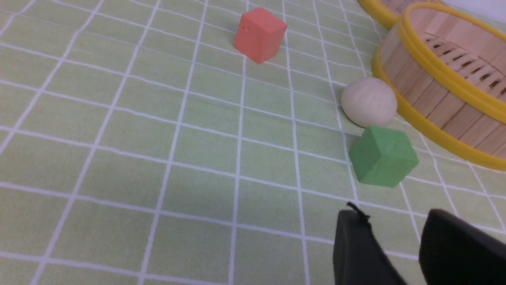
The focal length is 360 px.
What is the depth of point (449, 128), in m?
0.360
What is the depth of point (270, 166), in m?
0.274
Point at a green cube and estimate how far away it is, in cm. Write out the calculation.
Position in the image: (384, 157)
Edge pixels: (358, 180), (405, 133)
Span in pixels = √((405 - 358)² + (180 - 133)²) = 66 px
True span ≈ 5.5 cm
Distance = focal length · true span / span in pixels = 360 · 5.5 / 66 = 30.0 cm
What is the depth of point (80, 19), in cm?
31.0
